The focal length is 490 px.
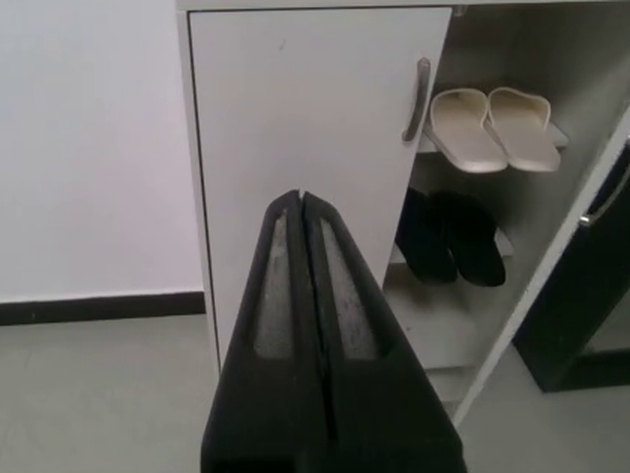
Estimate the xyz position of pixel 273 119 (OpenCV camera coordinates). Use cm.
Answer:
(-4.1, -11.1, 46.3)

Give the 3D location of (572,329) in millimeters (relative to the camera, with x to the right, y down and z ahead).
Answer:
(432, 158, 886)

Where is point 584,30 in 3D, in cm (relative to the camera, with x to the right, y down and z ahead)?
(31.5, -24.3, 61.2)

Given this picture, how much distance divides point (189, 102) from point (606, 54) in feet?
1.544

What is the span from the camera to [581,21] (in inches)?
24.29

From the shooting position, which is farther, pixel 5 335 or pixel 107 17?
pixel 5 335

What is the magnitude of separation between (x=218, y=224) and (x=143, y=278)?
1.610ft

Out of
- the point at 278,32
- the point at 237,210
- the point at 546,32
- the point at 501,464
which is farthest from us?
the point at 501,464

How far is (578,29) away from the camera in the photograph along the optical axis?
2.046 feet

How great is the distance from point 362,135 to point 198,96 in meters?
0.169

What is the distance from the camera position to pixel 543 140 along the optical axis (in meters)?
0.618

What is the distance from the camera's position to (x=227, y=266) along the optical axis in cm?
58.5

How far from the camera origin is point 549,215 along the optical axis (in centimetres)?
69.4

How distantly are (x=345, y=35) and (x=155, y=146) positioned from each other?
1.430ft

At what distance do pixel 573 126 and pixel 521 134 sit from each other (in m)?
0.072

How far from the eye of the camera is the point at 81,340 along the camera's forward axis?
3.161ft

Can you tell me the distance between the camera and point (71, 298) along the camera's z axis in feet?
3.121

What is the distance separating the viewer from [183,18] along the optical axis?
0.377 m

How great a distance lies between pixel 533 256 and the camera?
72.7 cm

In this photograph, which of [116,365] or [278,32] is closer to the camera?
[278,32]

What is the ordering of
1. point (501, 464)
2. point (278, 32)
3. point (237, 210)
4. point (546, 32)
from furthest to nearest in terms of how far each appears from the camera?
point (501, 464) → point (546, 32) → point (237, 210) → point (278, 32)

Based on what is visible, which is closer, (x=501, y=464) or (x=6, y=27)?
(x=6, y=27)

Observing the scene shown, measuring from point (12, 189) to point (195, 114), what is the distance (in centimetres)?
51.2
